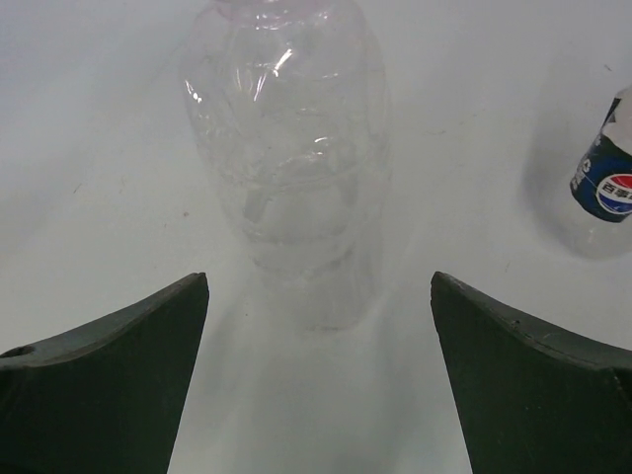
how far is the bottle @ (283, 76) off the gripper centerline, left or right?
The side offset from the fingertips to the bottle @ (283, 76) works out to 1.4 inches left.

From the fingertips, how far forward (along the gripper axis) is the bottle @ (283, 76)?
In the gripper's forward direction, the gap from the tips to the bottle @ (283, 76) measures 10.9 inches.

